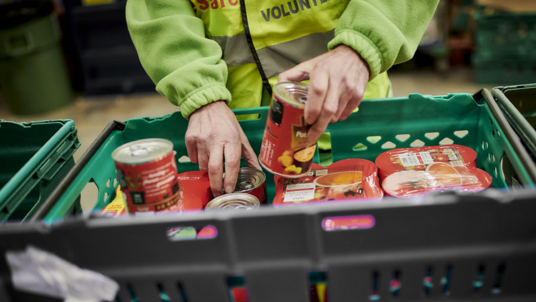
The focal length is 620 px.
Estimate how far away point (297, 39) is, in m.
0.893
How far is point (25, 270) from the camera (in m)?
0.559
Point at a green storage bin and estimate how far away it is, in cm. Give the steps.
Pixel: (345, 140)
Endpoints: (69, 173), (512, 133)
Size in pixels = √((512 − 69)² + (173 − 133)²) = 445 px
Real size ≈ 60.3 cm
Depth = focal length × real size / size in pixels = 620 × 60.3 / 445 = 84.0 cm
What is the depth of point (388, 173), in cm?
79.8
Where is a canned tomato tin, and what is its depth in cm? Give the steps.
Pixel: (287, 132)
Endpoints: (286, 175), (288, 81)
Size in pixels = √((288 − 286)² + (175 − 81)²) = 94 px
Real size ≈ 11.0 cm
Depth = focal length × real size / size in pixels = 620 × 11.0 / 94 = 72.6 cm
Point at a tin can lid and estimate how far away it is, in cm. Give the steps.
Pixel: (142, 151)
Endpoints: (111, 156), (172, 145)
Size in pixels = √((172 − 111)² + (156 − 145)²) = 62 px
Real size ≈ 6.6 cm
Depth = focal length × real size / size in pixels = 620 × 6.6 / 62 = 66.0 cm
